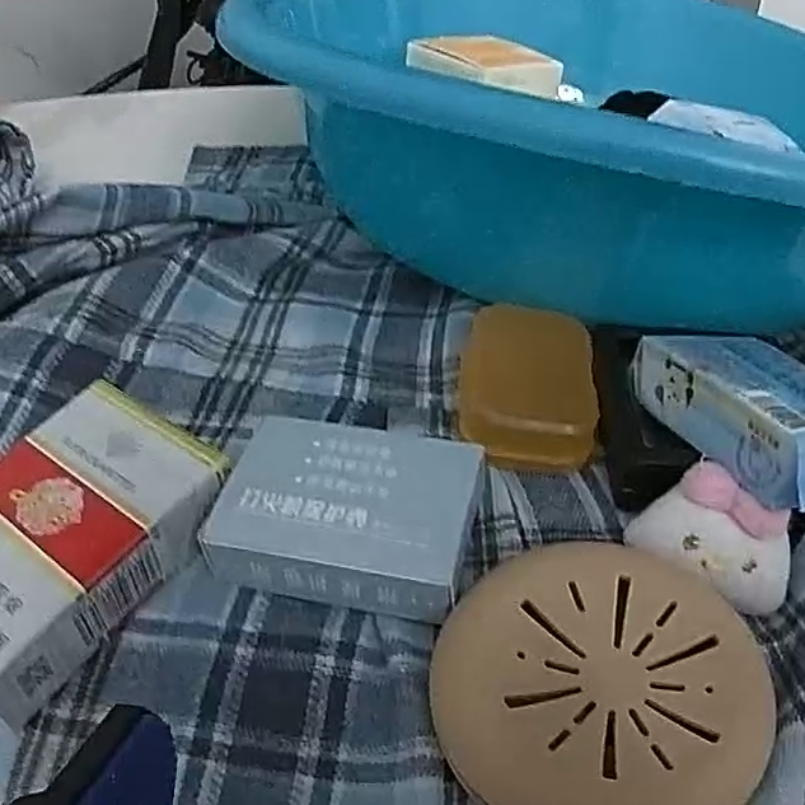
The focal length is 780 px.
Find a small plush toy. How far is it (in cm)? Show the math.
Position in the image: (714, 542)
Edges: (700, 572), (748, 491)
Apparent span = sqrt((748 - 700)^2 + (572 - 491)^2) = 94 px
Physical span ≈ 2.5 cm
Depth = focal length * physical span / apparent span = 780 * 2.5 / 94 = 20.7 cm
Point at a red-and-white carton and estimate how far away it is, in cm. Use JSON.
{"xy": [59, 542], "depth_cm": 16.7}
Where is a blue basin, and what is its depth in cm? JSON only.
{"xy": [631, 199], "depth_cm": 21.1}
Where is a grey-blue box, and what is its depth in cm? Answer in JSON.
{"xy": [345, 516], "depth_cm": 18.7}
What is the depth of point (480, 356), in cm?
24.0
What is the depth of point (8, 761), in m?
0.15
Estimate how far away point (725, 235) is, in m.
0.22
